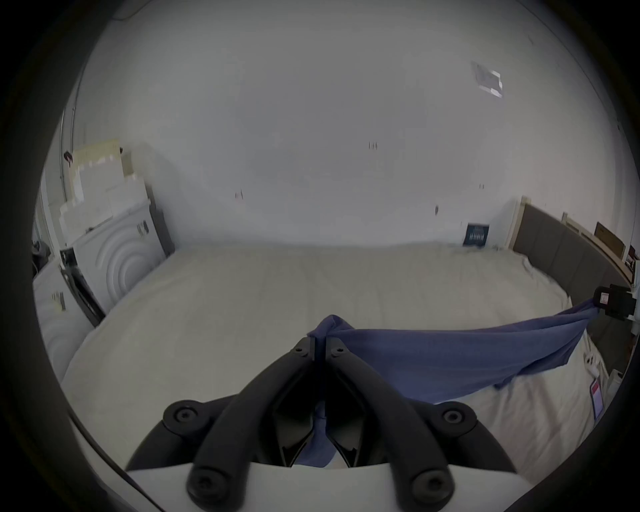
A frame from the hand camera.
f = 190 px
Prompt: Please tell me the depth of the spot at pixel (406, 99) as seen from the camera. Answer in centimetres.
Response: It's roughly 57.4 centimetres from the lens.

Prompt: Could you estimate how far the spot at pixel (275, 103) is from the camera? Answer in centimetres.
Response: Its depth is about 63.7 centimetres.

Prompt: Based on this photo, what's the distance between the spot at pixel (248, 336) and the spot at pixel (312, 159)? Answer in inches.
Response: approx 28.7 inches

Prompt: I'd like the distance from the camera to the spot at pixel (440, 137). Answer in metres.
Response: That's 0.639 metres.

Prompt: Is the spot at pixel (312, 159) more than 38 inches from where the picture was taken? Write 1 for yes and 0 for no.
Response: 0

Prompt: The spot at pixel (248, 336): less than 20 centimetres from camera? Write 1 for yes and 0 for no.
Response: 0

